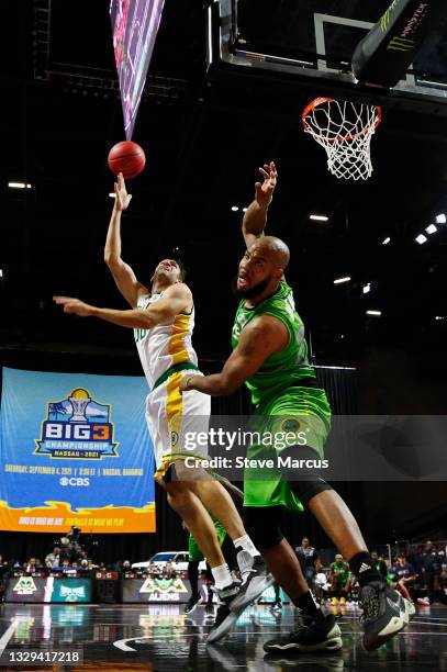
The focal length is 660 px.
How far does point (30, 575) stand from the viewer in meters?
14.4

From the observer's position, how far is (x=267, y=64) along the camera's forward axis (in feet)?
18.8

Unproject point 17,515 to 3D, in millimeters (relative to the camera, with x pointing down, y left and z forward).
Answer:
(4413, 5074, 16219)

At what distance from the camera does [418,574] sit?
14508mm

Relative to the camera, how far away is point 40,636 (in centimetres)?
362

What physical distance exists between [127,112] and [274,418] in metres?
3.60

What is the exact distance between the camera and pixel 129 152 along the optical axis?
5.61 meters

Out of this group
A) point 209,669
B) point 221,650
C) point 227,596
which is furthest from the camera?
point 227,596

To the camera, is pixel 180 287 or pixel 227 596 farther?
pixel 180 287

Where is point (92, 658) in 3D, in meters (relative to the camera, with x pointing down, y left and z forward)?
(1.26, 0.51, 2.57)

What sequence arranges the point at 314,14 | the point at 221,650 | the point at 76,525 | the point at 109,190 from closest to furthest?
the point at 221,650 → the point at 314,14 → the point at 109,190 → the point at 76,525

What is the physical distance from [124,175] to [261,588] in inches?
145

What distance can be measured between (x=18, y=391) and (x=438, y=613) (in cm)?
1215

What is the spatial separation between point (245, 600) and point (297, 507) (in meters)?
0.66

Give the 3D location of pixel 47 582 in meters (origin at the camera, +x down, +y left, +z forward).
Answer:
(5.28, 3.77, 14.14)

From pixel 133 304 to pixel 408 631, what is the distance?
2.82m

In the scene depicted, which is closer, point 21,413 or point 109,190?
point 109,190

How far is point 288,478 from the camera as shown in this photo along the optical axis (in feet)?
9.12

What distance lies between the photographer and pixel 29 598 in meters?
13.9

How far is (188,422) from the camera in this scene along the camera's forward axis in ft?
12.8

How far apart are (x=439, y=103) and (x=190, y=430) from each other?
4033 mm

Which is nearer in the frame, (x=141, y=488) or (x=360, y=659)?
(x=360, y=659)

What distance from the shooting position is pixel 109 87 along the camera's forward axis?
972 cm
